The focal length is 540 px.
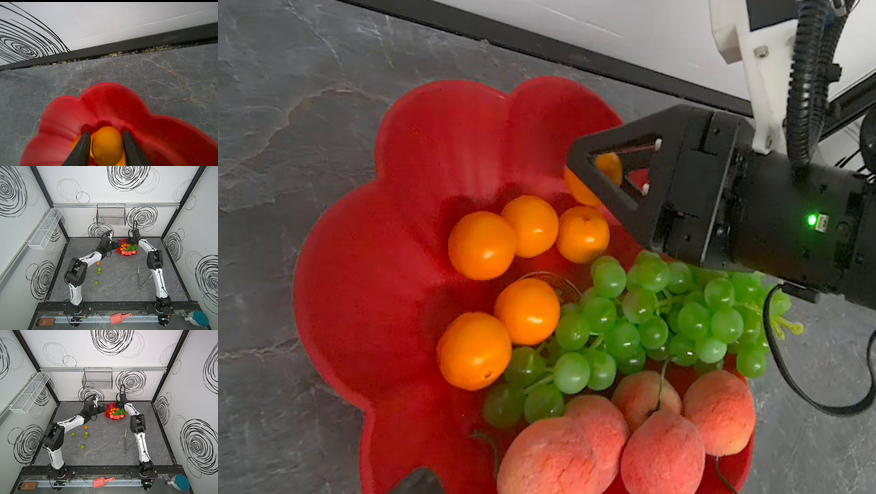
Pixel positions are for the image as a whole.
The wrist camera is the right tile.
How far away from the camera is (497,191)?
329mm

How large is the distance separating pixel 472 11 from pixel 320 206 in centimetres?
19.0

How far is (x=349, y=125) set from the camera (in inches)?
12.26

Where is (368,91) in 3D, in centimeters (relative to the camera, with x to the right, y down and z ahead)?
(-9.2, -8.1, 32.4)

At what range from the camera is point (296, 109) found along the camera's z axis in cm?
30.2

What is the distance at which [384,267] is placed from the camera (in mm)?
267

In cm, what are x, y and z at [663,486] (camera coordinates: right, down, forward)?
(5.8, 10.6, 26.2)

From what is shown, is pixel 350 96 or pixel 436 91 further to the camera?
pixel 350 96

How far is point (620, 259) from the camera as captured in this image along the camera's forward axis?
0.37 m

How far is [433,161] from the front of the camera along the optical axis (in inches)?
11.34

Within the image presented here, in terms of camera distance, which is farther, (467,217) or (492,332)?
(467,217)

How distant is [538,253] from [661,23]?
25.4 cm

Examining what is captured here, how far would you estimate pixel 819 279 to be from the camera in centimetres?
22.1

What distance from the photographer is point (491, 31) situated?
1.355 ft

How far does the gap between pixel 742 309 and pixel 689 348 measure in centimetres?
3.8

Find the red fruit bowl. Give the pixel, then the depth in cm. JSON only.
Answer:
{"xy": [398, 161], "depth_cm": 26.6}

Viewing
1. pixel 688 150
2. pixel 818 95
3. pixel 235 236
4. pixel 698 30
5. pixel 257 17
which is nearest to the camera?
pixel 818 95

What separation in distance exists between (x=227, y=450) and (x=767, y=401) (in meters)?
0.33
